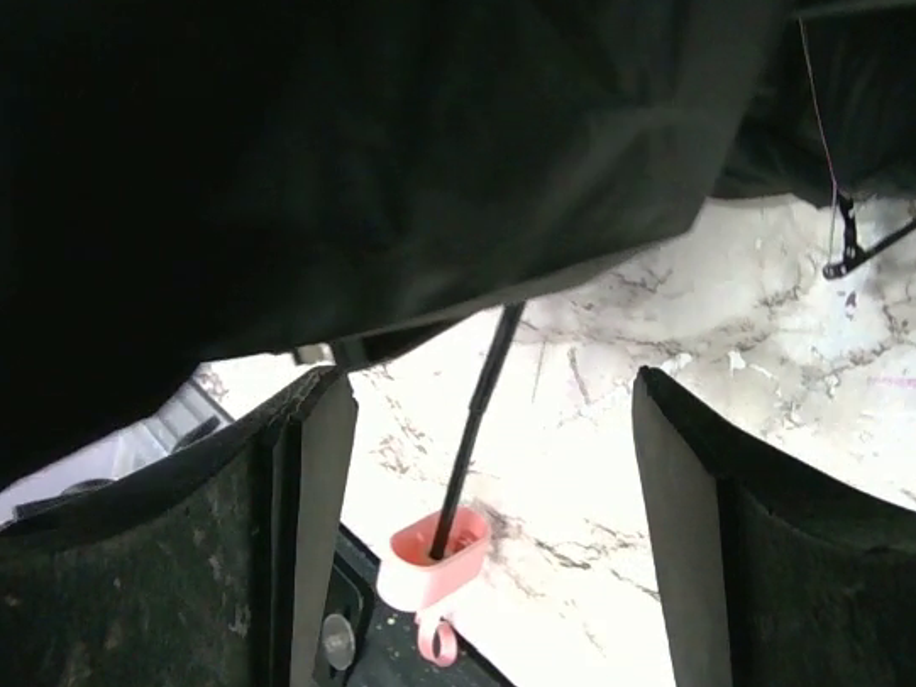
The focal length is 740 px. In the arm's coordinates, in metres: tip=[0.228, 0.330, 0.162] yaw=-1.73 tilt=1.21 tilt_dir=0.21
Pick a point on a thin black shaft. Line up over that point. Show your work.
Thin black shaft: at (439, 545)
Going straight down, the gripper lands at: (798, 403)
Offset right in the picture ≈ -0.135 m
Offset up in the picture ≈ -0.054 m
Picture right, in the arm's axes = (cos(yaw), sin(yaw)) = (cos(-1.73), sin(-1.73)) = (-0.159, -0.987)
Picture up, in the arm's axes = (-sin(yaw), cos(yaw)) = (0.987, -0.159)
Move = offset right × picture right + offset up × picture up = -0.135 × (-0.159, -0.987) + (-0.054) × (0.987, -0.159) = (-0.032, 0.142) m
New position = tip + move = (0.228, 0.330) + (-0.032, 0.142) = (0.196, 0.472) m
Distance to move = √((-0.032)² + 0.142²) = 0.146 m
Already lined up (within 0.02 m)? 0.146 ≥ 0.02, so no
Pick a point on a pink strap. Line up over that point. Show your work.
Pink strap: at (434, 630)
Going straight down, the gripper lands at: (798, 403)
Offset right in the picture ≈ -0.177 m
Offset up in the picture ≈ -0.100 m
Picture right, in the arm's axes = (cos(yaw), sin(yaw)) = (cos(-1.73), sin(-1.73)) = (-0.159, -0.987)
Picture up, in the arm's axes = (-sin(yaw), cos(yaw)) = (0.987, -0.159)
Move = offset right × picture right + offset up × picture up = -0.177 × (-0.159, -0.987) + (-0.100) × (0.987, -0.159) = (-0.071, 0.191) m
New position = tip + move = (0.228, 0.330) + (-0.071, 0.191) = (0.157, 0.521) m
Distance to move = √((-0.071)² + 0.191²) = 0.204 m
Already lined up (within 0.02 m)? 0.204 ≥ 0.02, so no
